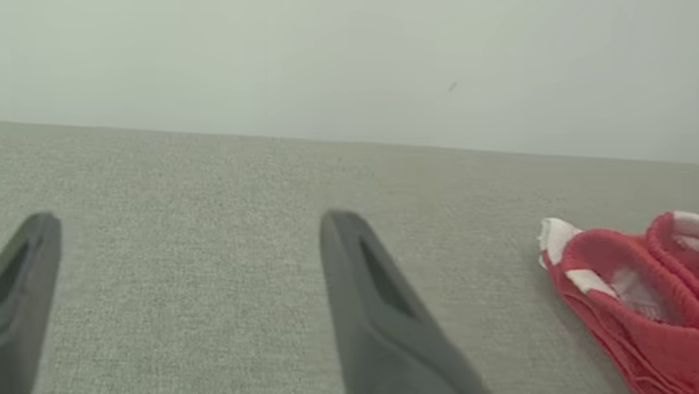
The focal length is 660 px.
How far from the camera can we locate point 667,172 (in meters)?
0.55

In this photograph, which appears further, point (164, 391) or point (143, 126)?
point (143, 126)

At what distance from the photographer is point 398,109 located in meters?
0.68

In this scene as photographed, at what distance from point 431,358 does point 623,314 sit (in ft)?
0.78

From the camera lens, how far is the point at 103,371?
24.0 centimetres

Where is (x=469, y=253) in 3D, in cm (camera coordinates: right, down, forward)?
(6.0, 3.0, 36.3)

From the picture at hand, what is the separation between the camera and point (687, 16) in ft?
2.33

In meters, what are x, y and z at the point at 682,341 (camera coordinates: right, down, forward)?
(0.118, 0.053, 0.266)

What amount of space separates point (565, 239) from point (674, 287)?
62 mm

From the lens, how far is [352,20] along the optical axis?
630 millimetres

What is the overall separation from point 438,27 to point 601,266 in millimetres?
382

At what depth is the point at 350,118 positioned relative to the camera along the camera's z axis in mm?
673

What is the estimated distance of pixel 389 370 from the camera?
84 millimetres

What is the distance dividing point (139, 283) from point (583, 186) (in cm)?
31.8

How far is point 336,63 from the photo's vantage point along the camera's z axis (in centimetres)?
64.5

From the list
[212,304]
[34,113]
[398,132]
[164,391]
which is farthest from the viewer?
[398,132]

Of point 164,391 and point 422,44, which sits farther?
point 422,44

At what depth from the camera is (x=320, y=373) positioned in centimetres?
26.3

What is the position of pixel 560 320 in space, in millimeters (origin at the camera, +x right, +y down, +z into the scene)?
(94, 57, 325)

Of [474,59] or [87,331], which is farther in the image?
[474,59]

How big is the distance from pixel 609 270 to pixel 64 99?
0.49 metres

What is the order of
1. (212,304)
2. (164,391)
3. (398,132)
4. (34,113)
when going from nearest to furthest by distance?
1. (164,391)
2. (212,304)
3. (34,113)
4. (398,132)

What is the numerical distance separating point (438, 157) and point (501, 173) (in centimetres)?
4.3
